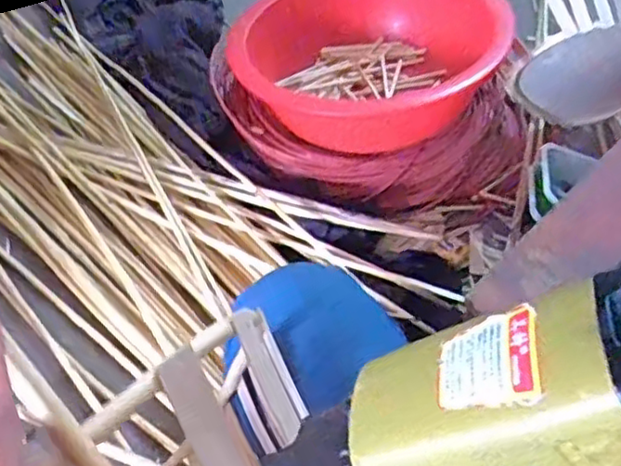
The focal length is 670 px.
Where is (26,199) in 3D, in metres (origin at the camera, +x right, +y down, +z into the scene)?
(-0.444, -0.053, 1.060)

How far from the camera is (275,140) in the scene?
3.568 feet

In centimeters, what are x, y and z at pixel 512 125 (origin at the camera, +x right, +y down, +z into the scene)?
(36.7, -19.4, 121.9)

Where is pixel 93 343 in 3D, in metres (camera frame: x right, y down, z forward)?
(-0.297, 0.152, 0.925)

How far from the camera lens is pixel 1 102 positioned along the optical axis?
121.0cm

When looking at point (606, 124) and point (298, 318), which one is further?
point (606, 124)

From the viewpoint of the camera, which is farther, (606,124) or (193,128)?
(606,124)

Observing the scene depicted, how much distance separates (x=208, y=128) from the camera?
3.559 feet

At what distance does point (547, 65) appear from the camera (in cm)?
114.6

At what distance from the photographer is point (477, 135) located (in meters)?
1.150

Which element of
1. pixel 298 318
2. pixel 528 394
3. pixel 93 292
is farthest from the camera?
pixel 93 292

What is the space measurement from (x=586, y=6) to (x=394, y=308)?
55.1cm

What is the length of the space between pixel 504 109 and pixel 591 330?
1.109m

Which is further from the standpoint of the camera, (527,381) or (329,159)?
(329,159)

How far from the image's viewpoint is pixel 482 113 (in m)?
1.153

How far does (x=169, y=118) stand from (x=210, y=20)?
267mm

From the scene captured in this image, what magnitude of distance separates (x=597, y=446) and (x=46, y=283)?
922 millimetres

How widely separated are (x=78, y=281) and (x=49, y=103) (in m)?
0.410

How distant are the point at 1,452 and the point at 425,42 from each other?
113.3cm

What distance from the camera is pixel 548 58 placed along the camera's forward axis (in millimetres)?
1129

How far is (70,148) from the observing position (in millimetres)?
1139

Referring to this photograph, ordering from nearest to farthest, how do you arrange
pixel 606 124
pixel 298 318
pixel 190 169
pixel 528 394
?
1. pixel 528 394
2. pixel 298 318
3. pixel 190 169
4. pixel 606 124

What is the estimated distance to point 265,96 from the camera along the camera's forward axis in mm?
1063
